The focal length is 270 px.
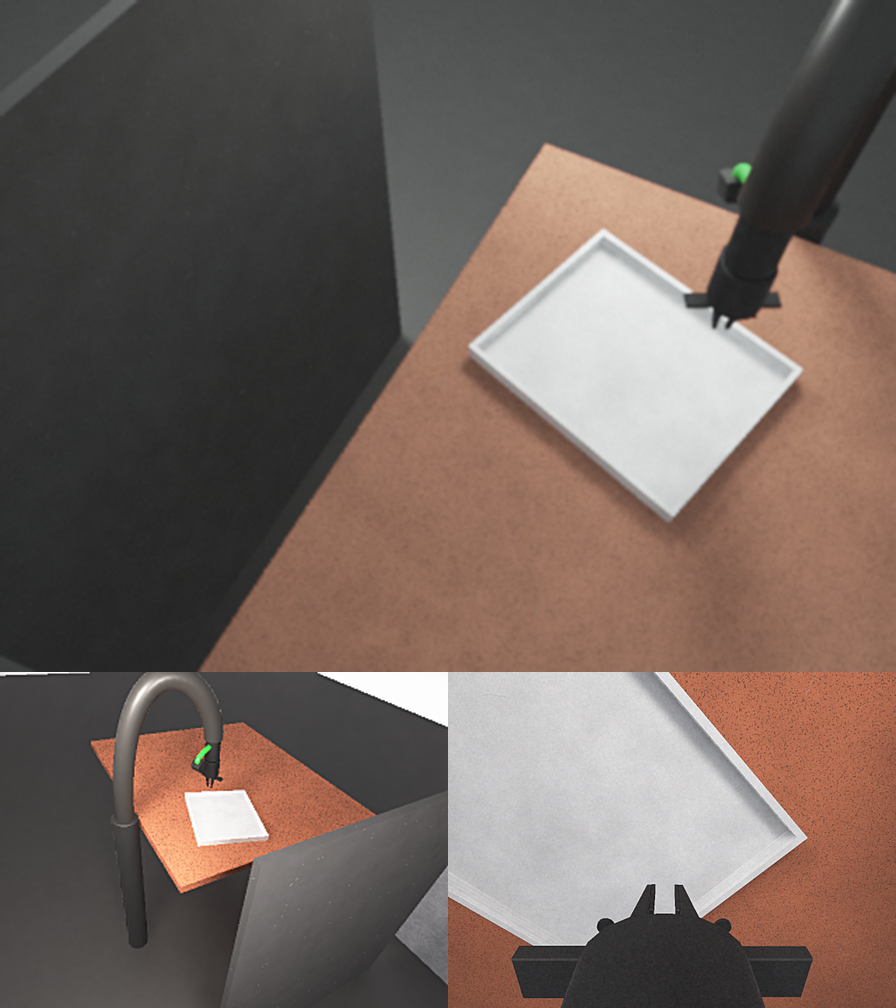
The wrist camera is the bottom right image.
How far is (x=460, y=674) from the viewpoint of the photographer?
0.167 metres

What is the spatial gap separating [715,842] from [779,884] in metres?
0.079

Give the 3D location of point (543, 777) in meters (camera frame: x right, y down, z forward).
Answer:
(-0.094, -0.046, 0.196)

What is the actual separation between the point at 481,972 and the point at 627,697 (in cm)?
31.3

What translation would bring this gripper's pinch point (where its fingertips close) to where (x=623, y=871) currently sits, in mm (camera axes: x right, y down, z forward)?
(-39, 4, 100)

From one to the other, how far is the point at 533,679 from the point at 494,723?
4.0 cm

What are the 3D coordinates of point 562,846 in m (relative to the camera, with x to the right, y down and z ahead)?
(-0.090, 0.005, 0.221)

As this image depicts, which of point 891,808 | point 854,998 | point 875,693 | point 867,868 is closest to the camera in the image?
point 875,693

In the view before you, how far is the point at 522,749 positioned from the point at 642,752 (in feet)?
0.276

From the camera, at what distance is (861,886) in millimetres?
252

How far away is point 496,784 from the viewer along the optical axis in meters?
0.197

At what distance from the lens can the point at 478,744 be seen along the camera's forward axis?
18.4 cm

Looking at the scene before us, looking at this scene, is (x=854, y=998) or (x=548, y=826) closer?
(x=548, y=826)

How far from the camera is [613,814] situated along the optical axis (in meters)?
0.210

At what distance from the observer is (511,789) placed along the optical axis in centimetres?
19.9

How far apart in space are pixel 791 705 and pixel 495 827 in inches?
9.38

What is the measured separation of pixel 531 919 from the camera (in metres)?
0.253

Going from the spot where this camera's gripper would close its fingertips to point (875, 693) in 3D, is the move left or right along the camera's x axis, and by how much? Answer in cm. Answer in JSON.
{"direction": "right", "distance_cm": 14.2}

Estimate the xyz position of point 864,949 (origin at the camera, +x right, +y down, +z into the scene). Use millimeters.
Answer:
(209, 118, 289)

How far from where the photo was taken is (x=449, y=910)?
248 millimetres

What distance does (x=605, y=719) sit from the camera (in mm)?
180

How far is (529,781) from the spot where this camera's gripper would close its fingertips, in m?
0.137

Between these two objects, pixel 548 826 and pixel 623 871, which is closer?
pixel 548 826

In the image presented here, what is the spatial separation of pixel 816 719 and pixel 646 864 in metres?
0.168

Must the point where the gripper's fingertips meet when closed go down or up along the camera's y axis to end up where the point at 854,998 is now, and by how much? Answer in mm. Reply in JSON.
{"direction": "down", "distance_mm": 170}

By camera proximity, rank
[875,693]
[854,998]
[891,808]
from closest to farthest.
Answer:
1. [875,693]
2. [891,808]
3. [854,998]
